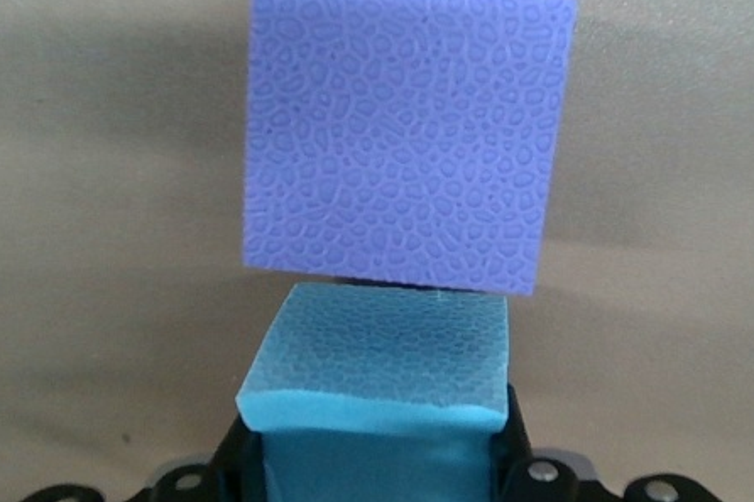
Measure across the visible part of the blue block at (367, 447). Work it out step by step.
True span: about 5.1 cm
Edges: (248, 439), (492, 457)
Span in pixels = sqrt((492 - 248)^2 + (457 - 439)^2) = 245 px
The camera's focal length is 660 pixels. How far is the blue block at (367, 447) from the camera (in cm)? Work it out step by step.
Distance from the camera = focal length * true span / span in pixels = 660 * 5.1 / 245 = 13.7 cm
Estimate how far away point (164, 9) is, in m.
0.173
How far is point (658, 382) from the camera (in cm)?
19.6
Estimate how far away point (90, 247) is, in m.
0.190
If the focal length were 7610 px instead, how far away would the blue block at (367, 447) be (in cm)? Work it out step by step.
Distance from the camera = focal length * true span / span in pixels = 7610 * 5.1 / 245 = 158.4 cm
